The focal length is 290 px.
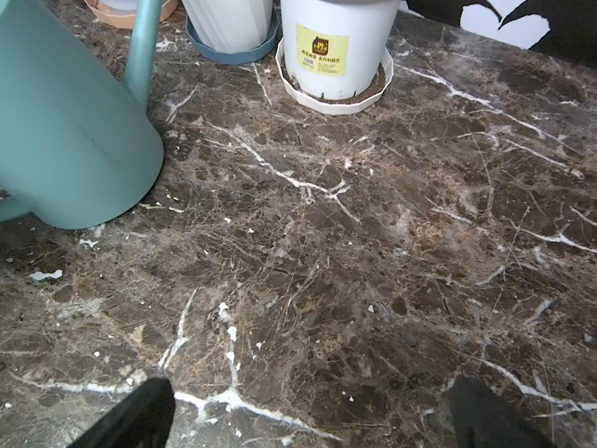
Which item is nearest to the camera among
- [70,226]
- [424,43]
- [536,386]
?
[536,386]

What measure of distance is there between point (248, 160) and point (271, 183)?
42mm

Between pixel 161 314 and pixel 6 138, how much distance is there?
0.178m

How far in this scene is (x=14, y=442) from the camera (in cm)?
24.0

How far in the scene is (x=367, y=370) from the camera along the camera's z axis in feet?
0.879

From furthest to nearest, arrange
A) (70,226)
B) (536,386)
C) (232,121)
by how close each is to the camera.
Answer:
1. (232,121)
2. (70,226)
3. (536,386)

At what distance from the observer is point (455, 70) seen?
439mm

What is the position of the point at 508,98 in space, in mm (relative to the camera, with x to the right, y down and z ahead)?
(314, -175, 419)

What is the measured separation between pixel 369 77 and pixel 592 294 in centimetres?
35.0

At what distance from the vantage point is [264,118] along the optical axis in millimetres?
385

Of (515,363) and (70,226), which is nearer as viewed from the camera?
(515,363)

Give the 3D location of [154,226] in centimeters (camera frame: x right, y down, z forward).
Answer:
(-15.6, 0.2, 31.9)

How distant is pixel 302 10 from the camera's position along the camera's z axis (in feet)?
1.003

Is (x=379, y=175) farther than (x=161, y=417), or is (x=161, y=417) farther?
(x=379, y=175)

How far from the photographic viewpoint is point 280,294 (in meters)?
0.294

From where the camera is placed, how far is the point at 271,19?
0.425m

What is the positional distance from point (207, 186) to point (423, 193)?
25.9 cm

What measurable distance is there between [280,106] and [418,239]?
0.794ft

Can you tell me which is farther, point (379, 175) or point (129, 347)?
point (379, 175)

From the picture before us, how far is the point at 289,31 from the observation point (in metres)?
0.343

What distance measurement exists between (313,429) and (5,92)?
335 mm

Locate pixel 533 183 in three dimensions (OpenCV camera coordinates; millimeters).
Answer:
(303, -49, 359)

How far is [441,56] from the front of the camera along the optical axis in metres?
0.451
